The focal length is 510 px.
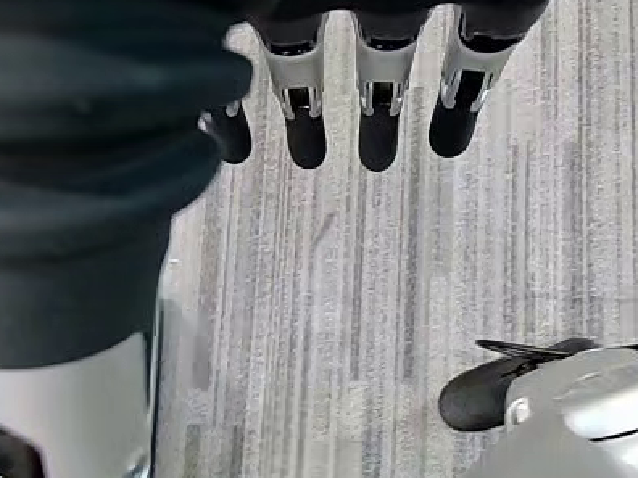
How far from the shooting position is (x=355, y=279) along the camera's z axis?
63.4cm

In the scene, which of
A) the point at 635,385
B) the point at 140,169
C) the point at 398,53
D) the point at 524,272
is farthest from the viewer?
the point at 524,272

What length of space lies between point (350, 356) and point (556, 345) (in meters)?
0.238

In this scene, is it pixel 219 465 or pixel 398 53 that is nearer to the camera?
pixel 398 53

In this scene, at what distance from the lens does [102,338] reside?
60 millimetres

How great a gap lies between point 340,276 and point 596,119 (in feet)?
1.147

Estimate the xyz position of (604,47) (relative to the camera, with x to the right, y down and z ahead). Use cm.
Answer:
(33.3, -22.2, 60.5)

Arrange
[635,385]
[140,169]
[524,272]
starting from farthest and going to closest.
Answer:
[524,272]
[635,385]
[140,169]

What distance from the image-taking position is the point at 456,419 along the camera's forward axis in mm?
553

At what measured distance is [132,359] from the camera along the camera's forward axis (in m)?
0.066

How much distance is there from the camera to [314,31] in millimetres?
116

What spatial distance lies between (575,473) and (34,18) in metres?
0.194

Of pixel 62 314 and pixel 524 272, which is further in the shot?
pixel 524 272

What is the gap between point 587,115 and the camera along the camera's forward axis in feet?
1.955

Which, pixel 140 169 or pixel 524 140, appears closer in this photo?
pixel 140 169

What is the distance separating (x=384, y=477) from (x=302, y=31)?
1.892ft

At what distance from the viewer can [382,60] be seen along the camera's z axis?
14.1 cm

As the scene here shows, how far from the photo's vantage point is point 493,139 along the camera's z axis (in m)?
0.620

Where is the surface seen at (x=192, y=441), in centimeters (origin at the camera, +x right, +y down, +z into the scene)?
(-17.0, 27.2, 66.7)

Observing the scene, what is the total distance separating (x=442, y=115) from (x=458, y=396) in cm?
45.7

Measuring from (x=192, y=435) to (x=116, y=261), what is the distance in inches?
26.81

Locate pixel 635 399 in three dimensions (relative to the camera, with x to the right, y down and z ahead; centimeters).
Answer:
(15.5, 7.9, 23.9)

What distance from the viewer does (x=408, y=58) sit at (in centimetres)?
14.3
